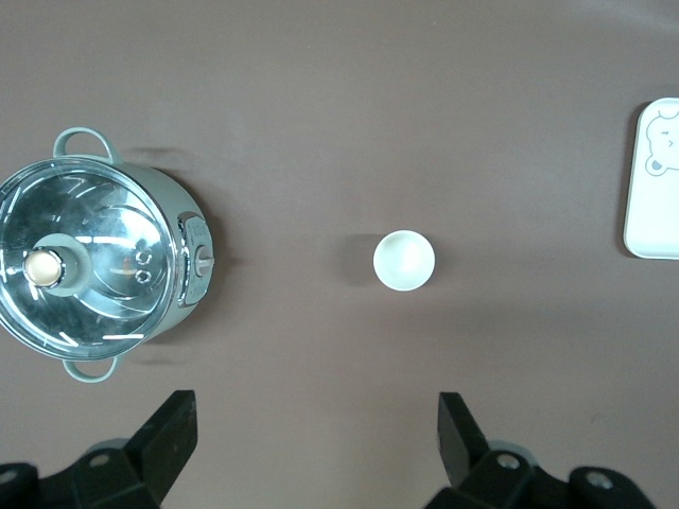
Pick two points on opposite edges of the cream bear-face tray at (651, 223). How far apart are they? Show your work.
Physical size ≈ 21.5 cm
Opposite edges: (651, 103), (651, 258)
Size in the image = 258 − 103 = 155 px
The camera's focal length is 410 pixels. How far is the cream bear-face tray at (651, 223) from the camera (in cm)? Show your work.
Depth = focal length × physical size ÷ size in the image = 410 × 21.5 ÷ 155 = 56.9 cm
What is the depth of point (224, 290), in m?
0.616
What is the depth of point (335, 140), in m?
0.586
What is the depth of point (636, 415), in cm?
62.3
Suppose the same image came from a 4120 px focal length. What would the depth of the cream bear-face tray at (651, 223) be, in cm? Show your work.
Depth = focal length × physical size ÷ size in the image = 4120 × 21.5 ÷ 155 = 571.5 cm
